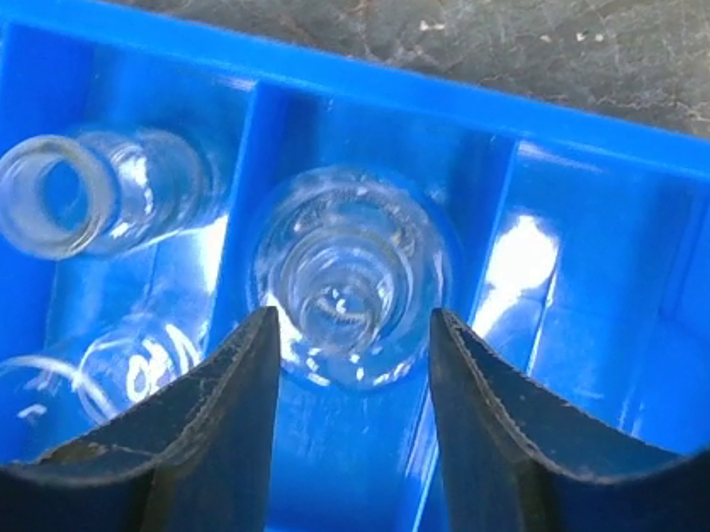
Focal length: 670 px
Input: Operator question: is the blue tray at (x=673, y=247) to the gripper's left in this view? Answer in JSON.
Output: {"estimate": false}
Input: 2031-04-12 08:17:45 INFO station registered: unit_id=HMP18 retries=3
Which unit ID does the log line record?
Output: The log line records the unit ID HMP18.
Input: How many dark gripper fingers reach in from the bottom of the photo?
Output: Two fingers
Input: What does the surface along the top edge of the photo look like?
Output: It is a mottled dark grey with some small pale specks.
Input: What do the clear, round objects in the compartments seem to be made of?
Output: They seem to be made of clear glass or a similar transparent material.
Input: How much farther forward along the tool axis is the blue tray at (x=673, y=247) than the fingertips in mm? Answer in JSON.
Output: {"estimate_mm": 80}
